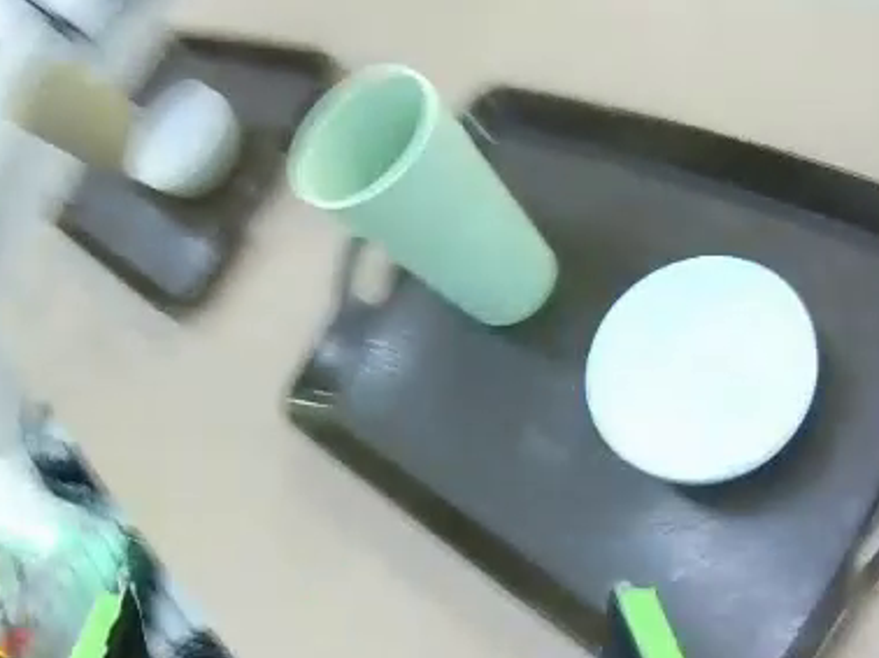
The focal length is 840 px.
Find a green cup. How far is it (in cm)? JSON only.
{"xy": [447, 187], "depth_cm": 41.0}
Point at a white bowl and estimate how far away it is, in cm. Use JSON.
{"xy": [701, 377], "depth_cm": 38.4}
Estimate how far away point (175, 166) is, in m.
0.774
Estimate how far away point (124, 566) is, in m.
0.879
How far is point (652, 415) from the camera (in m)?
0.390
